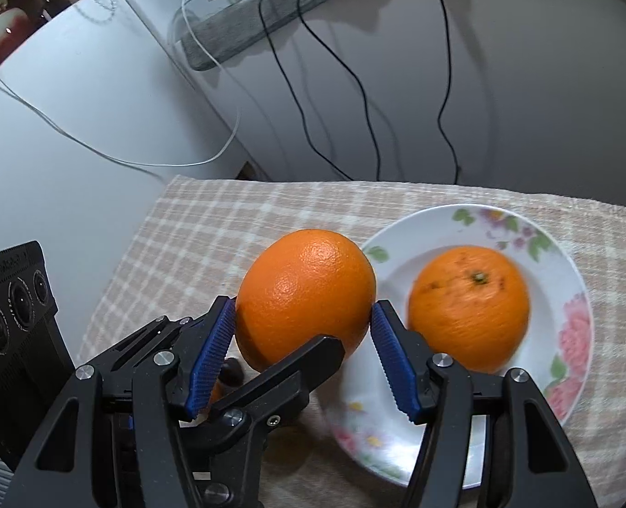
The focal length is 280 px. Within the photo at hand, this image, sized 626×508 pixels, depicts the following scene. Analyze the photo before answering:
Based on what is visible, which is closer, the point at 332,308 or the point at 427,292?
the point at 332,308

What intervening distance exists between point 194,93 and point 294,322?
1.753 ft

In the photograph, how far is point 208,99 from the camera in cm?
47.7

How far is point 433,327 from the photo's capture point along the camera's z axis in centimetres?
12.5

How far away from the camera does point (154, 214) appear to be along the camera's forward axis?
41.2 cm

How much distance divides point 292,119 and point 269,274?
42.3 centimetres

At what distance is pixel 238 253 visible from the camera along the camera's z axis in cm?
28.6

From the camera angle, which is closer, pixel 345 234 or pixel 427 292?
pixel 427 292

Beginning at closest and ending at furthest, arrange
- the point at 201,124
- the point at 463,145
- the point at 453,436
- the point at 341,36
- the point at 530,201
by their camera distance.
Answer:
the point at 453,436, the point at 530,201, the point at 341,36, the point at 463,145, the point at 201,124

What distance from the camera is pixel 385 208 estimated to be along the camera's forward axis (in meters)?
0.242

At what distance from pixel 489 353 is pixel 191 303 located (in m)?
0.271

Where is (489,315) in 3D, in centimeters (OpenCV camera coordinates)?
(8.1, 3.0, 11.0)

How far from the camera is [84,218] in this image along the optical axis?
0.334 m

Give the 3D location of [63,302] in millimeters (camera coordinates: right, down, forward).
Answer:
(-395, 89, 316)

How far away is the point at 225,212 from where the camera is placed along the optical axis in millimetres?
332

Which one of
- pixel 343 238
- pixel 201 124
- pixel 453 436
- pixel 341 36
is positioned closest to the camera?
pixel 453 436

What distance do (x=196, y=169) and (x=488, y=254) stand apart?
0.521 m

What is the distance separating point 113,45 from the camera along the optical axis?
0.282 metres

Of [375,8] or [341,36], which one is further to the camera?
[341,36]

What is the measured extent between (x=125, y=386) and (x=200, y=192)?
0.359 meters

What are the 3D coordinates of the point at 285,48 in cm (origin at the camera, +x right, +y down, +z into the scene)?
(-3.7, -29.4, 32.5)

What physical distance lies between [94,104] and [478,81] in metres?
0.561

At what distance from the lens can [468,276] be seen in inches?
4.85
